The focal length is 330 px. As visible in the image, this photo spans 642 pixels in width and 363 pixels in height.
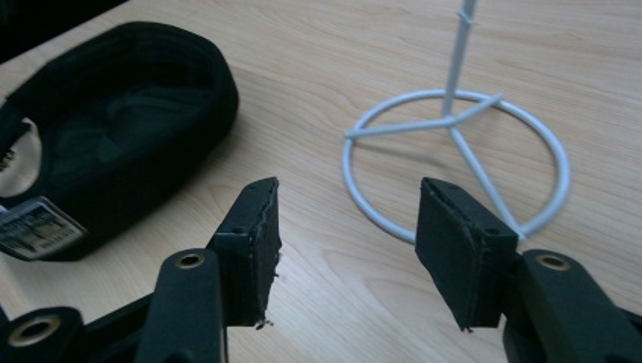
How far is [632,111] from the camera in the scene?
0.217 meters

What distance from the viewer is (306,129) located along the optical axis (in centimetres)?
25.2

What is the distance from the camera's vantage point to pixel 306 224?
0.652ft

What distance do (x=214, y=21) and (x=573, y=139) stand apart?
390 millimetres

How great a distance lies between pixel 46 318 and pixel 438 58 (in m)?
0.305

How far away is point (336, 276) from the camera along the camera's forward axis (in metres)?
0.175

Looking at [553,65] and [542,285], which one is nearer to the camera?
[542,285]

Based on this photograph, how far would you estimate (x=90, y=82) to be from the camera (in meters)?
0.287

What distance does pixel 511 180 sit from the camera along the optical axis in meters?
0.197

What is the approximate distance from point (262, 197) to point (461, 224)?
5.0cm

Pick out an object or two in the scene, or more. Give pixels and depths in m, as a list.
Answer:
- white label (34, 227): 0.177 m

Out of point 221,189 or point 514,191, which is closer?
point 514,191

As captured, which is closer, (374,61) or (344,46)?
(374,61)

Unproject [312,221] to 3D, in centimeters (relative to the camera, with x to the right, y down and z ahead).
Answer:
(-0.5, 2.4, 19.9)

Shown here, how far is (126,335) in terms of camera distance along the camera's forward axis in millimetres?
62

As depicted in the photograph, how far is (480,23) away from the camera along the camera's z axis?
12.34 inches

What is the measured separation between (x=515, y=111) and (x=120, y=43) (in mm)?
320

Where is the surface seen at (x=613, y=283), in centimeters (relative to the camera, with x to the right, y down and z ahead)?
(13.8, 4.8, 15.3)
